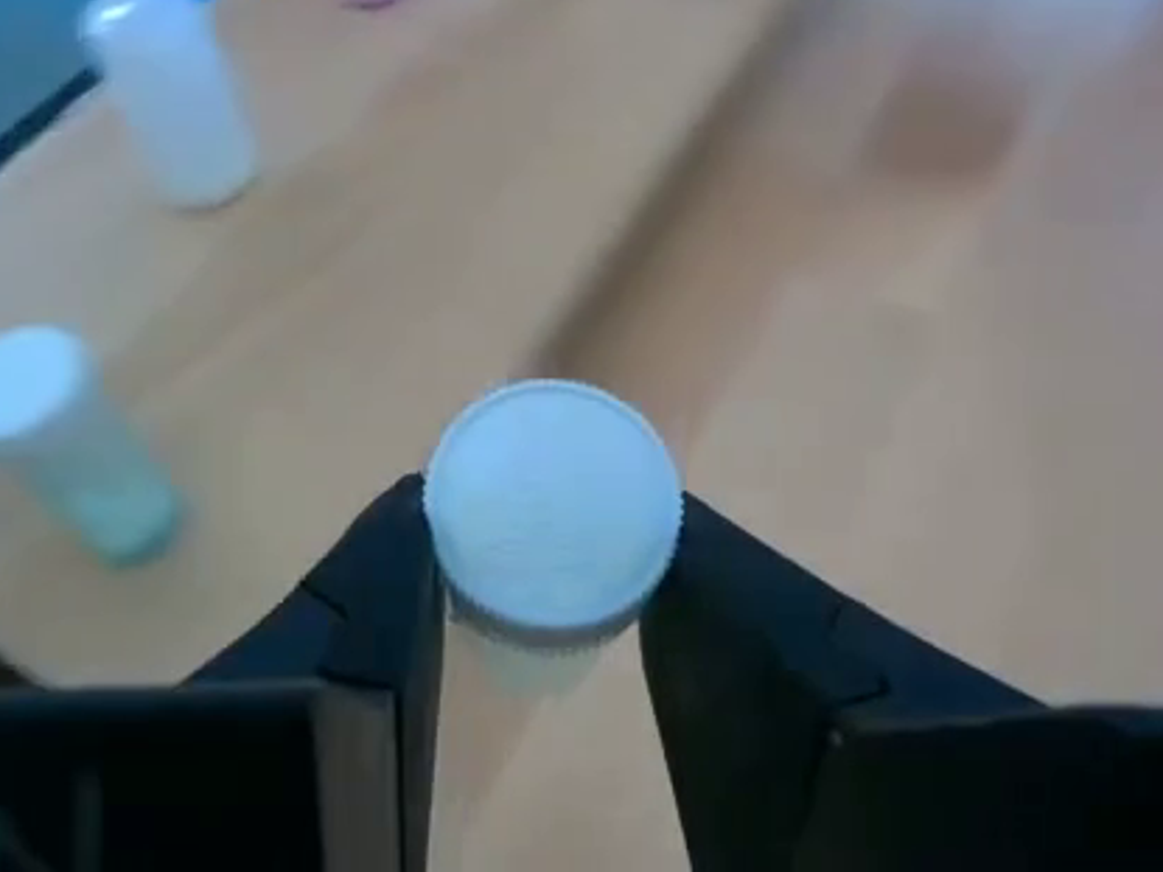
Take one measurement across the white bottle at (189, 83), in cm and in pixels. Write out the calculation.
Real size ≈ 3.4 cm
Endpoints: (124, 117), (229, 64)
Size in the image = √((229 − 124)² + (117 − 64)²) = 118 px
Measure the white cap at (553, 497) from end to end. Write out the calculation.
Real size ≈ 2.8 cm
Endpoints: (553, 382), (553, 649)
Size in the image = 649 − 382 = 267 px
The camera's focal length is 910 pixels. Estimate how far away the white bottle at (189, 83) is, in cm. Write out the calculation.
Distance = focal length × real size / size in the image = 910 × 3.4 / 118 = 26.2 cm
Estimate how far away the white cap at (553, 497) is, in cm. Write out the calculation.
Distance = focal length × real size / size in the image = 910 × 2.8 / 267 = 9.5 cm
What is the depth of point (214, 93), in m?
0.264
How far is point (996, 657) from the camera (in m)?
0.227
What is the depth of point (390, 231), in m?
0.270
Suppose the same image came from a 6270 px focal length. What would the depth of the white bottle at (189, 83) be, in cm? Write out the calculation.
Distance = focal length × real size / size in the image = 6270 × 3.4 / 118 = 180.7 cm
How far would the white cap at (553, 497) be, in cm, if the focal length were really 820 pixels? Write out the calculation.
Distance = focal length × real size / size in the image = 820 × 2.8 / 267 = 8.6 cm
